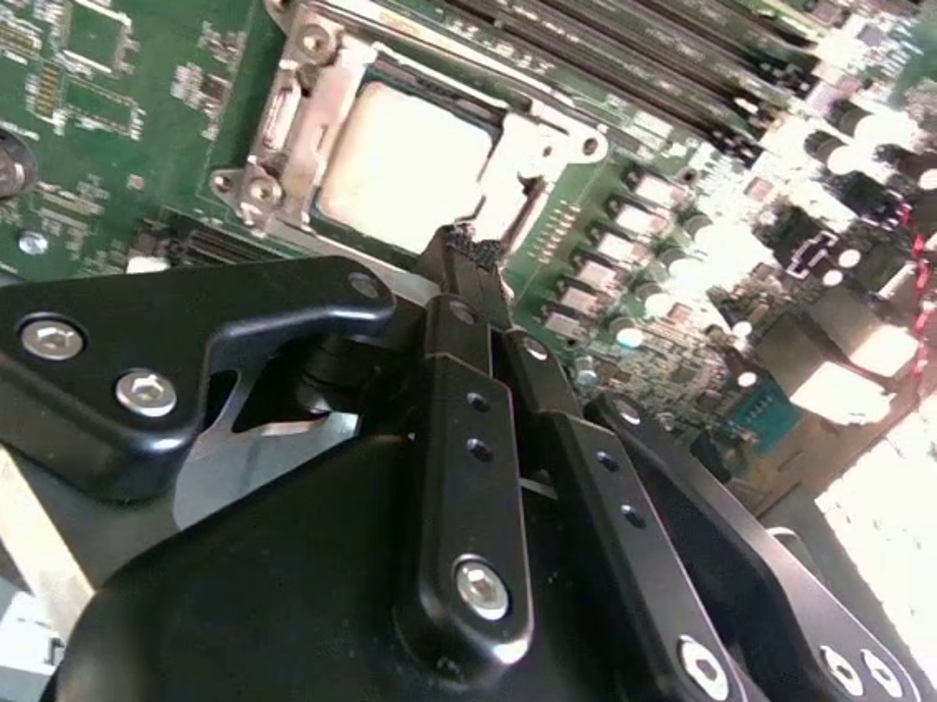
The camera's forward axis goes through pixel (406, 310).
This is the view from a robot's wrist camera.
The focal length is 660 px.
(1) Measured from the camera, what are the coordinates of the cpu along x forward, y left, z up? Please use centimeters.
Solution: (18.6, 0.2, 4.1)
